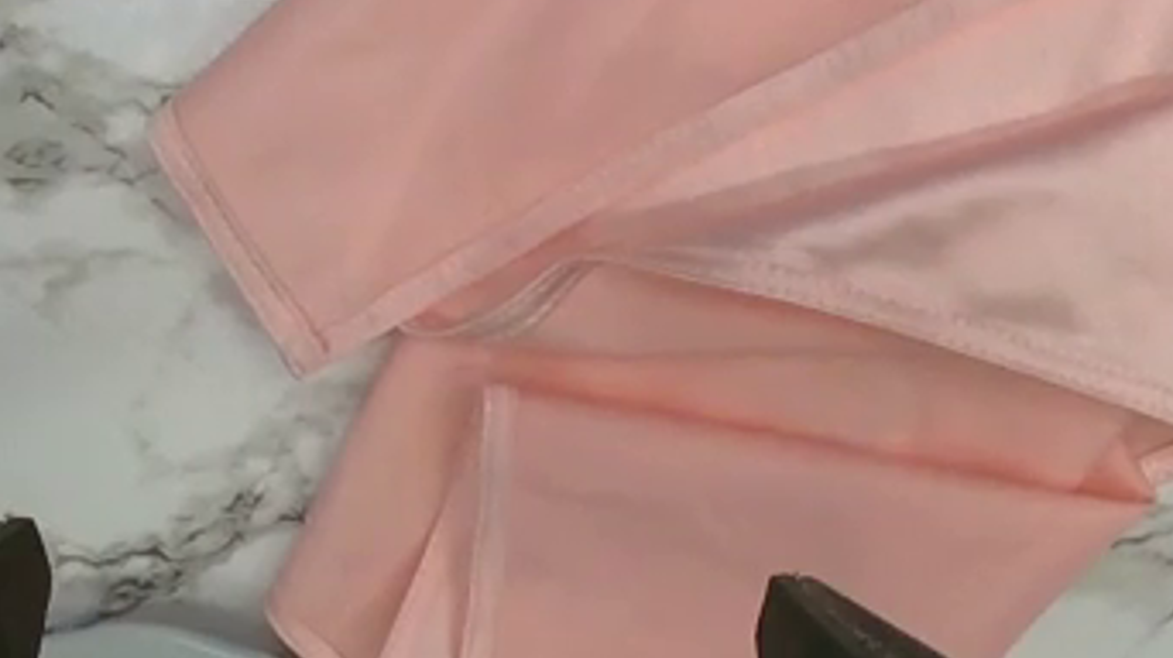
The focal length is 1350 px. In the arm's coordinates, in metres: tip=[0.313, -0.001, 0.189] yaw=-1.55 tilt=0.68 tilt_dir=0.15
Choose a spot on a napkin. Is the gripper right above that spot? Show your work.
Napkin: at (776, 125)
Spot straight below the gripper: (477, 390)
Gap right in the image: about 0.061 m
Gap up in the image: about 0.056 m
Image right, in the arm's axes = (cos(yaw), sin(yaw)) = (cos(-1.55), sin(-1.55)) = (0.021, -1.000)
Image up, in the arm's axes = (-sin(yaw), cos(yaw)) = (1.000, 0.021)
Move = gap right * image right + gap up * image up = 0.061 * (0.021, -1.000) + 0.056 * (1.000, 0.021) = (0.057, -0.060) m
New position = tip + move = (0.313, -0.001) + (0.057, -0.060) = (0.370, -0.061) m
Distance to move = sqrt(0.057^2 + (-0.060)^2) = 0.083 m
Lined up (within 0.02 m)? 0.083 >= 0.02, so no
